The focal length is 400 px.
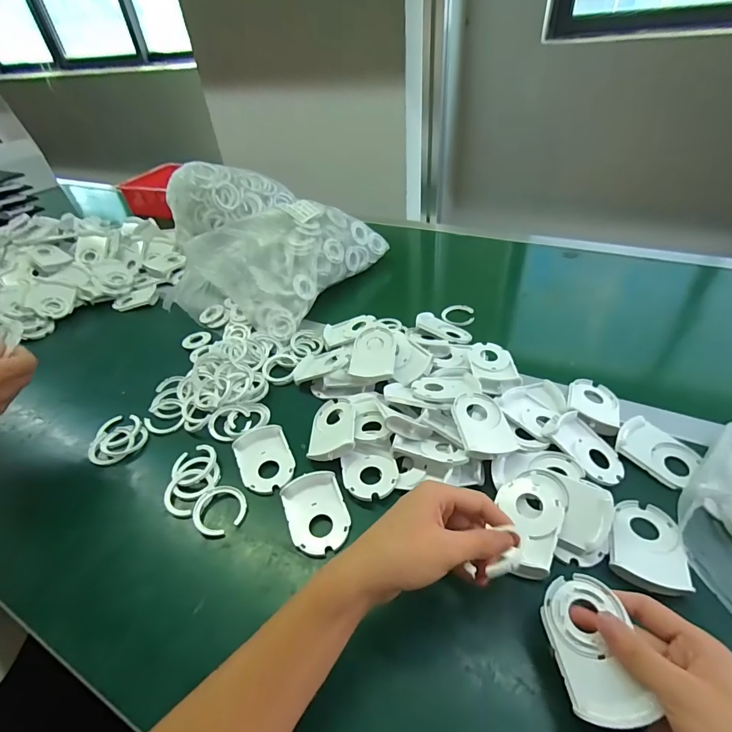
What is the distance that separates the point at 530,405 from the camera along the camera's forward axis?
1.573 feet

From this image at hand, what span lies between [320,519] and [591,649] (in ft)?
0.781

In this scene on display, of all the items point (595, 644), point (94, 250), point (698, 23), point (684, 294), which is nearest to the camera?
point (595, 644)

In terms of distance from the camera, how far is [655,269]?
2.018 m

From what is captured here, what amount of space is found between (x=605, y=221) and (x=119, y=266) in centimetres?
212.2

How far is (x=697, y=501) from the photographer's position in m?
0.342

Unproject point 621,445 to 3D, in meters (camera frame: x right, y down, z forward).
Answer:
(0.271, 0.085, 0.429)

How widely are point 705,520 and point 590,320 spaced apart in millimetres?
2268

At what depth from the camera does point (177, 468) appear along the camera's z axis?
46.1 cm

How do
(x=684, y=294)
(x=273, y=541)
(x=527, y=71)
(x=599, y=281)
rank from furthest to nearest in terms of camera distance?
(x=599, y=281)
(x=684, y=294)
(x=527, y=71)
(x=273, y=541)

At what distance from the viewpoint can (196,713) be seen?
23.8cm

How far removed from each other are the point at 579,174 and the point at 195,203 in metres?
1.867

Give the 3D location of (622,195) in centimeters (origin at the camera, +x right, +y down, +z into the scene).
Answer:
(120.6, -80.1, 189.8)

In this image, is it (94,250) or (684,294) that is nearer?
(94,250)

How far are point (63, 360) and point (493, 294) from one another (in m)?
1.945

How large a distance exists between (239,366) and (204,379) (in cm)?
4.9

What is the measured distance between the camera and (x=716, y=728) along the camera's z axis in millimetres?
221

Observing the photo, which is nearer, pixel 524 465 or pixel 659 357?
pixel 524 465

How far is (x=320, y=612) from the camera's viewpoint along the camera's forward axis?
260mm

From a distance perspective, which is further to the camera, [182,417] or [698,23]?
[698,23]

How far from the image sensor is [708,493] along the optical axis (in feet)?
1.115

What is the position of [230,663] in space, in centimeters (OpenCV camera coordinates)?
(-8.6, 19.0, 25.8)

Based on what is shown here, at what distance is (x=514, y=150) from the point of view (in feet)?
6.414
